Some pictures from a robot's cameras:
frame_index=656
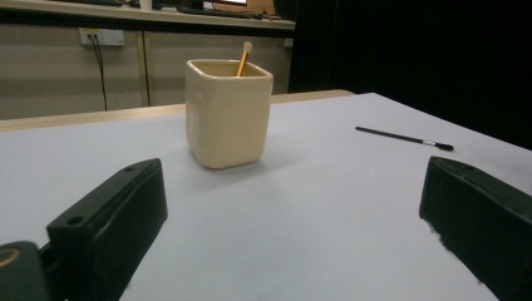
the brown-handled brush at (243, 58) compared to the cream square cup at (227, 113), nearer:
the cream square cup
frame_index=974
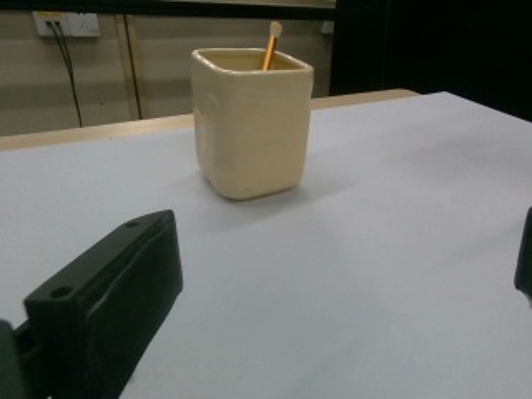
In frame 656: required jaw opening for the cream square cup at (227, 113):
96 mm
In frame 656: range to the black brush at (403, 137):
469 mm
